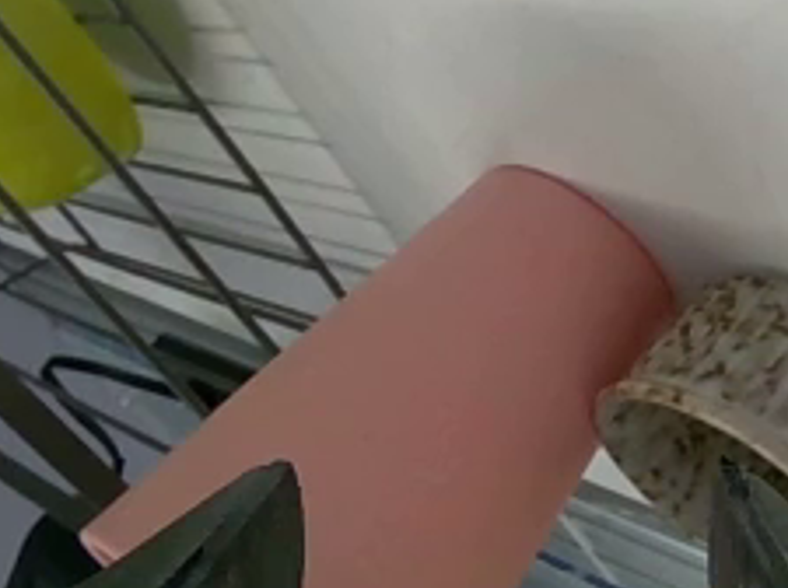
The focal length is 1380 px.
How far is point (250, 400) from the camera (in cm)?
29.5
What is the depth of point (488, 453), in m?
0.294
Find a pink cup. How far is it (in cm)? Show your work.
Location: (432, 404)
Edge pixels: (301, 340), (538, 547)
Size in the image = √((538 - 301)² + (547 - 340)²) = 315 px
Real size ≈ 7.0 cm
Distance from the camera = focal length · real size / size in the image = 1380 · 7.0 / 315 = 30.7 cm
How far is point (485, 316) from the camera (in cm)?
30.2
